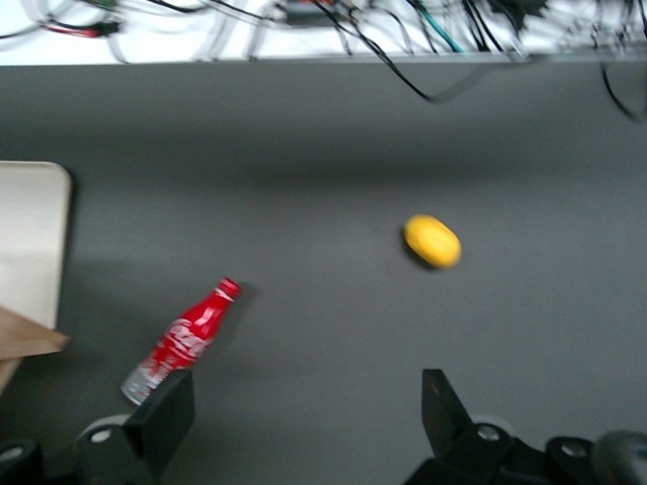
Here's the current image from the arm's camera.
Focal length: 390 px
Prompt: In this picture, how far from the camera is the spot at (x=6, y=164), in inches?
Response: The spot at (x=6, y=164) sits about 22 inches away.

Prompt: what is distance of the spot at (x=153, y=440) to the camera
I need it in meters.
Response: It's roughly 0.11 meters from the lens.

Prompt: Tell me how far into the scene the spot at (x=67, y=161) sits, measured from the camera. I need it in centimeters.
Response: I'd say 57 centimeters.

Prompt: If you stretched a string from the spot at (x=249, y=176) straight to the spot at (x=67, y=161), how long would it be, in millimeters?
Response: Straight line: 267 millimeters.

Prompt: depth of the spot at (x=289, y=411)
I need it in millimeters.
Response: About 531 millimeters from the camera.

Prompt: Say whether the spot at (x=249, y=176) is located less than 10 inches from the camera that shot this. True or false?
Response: false

